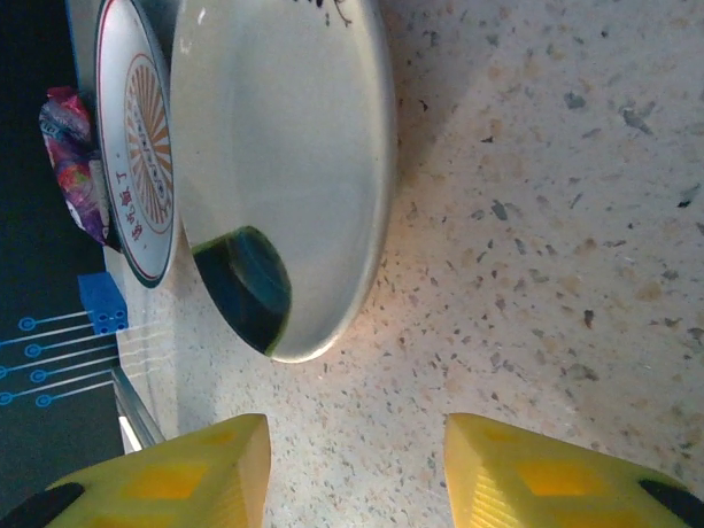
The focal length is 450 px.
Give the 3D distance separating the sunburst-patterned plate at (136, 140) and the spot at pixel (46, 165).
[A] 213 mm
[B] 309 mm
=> B
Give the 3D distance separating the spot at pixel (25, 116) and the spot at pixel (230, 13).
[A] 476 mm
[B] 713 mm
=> A
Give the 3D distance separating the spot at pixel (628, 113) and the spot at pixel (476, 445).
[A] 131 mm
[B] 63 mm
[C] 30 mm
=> B
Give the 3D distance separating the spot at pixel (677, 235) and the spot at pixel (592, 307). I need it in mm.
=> 20 mm.
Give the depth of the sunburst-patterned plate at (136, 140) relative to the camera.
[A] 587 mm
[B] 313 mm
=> B
